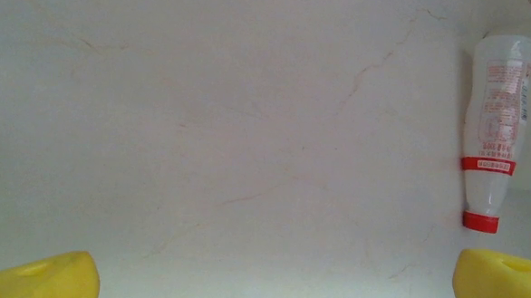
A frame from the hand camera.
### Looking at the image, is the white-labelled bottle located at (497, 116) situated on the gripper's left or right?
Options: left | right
right

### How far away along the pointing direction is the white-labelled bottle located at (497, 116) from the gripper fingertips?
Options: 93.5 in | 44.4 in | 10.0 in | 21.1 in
10.0 in

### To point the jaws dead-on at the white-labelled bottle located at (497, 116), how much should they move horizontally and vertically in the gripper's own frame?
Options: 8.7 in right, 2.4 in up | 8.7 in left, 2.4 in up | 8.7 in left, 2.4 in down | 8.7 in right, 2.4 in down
8.7 in right, 2.4 in down

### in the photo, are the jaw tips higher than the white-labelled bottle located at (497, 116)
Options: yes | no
no

